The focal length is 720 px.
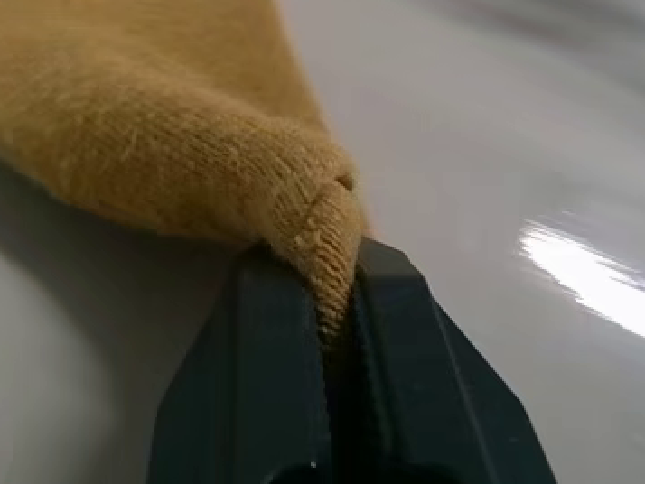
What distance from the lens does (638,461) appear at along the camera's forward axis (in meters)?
0.11

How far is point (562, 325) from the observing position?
0.404 feet

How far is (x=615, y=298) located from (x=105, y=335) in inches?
3.52

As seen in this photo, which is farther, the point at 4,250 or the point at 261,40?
the point at 261,40

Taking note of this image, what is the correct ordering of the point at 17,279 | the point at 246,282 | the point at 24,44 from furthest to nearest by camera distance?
the point at 24,44
the point at 17,279
the point at 246,282

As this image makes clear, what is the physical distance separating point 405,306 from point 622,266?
0.08 metres

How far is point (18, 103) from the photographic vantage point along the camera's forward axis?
0.338 feet

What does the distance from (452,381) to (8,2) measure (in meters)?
0.11

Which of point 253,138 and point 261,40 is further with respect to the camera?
point 261,40

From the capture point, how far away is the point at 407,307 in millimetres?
73

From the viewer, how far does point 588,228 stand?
0.468 ft

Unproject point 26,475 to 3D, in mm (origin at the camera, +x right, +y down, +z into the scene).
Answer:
(-34, 27, 79)

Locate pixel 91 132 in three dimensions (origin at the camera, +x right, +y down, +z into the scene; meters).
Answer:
(-0.032, -0.015, 0.096)

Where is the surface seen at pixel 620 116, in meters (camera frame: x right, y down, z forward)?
(0.072, -0.031, 0.179)

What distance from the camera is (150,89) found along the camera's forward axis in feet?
0.33

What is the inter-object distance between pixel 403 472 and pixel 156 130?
0.179 ft

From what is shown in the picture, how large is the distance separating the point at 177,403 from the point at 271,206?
2.6 cm

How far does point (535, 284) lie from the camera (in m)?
0.13

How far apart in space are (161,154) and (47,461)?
0.131 feet

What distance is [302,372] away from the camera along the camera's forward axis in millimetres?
65

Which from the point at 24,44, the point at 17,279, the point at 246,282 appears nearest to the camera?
the point at 246,282

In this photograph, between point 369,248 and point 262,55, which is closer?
point 369,248

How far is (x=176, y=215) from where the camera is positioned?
9.3 cm
